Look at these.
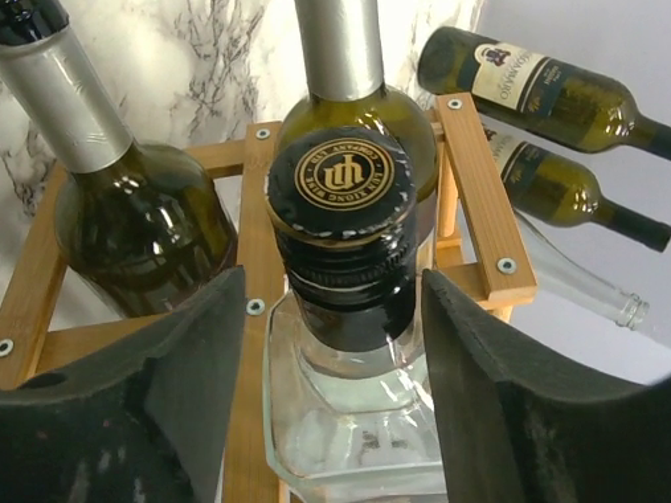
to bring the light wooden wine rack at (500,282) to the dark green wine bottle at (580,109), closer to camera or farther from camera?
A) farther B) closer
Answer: A)
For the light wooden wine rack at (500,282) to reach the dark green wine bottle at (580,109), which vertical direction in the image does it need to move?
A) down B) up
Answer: B)
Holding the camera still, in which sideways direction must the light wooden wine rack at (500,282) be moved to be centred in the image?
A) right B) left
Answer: B)
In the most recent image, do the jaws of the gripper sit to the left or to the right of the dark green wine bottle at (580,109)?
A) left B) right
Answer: A)
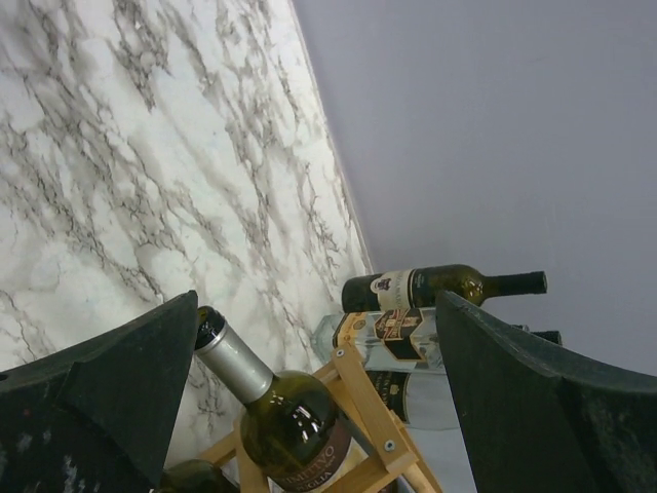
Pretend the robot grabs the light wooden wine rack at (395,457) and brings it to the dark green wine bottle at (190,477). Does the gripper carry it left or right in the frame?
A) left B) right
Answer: A)
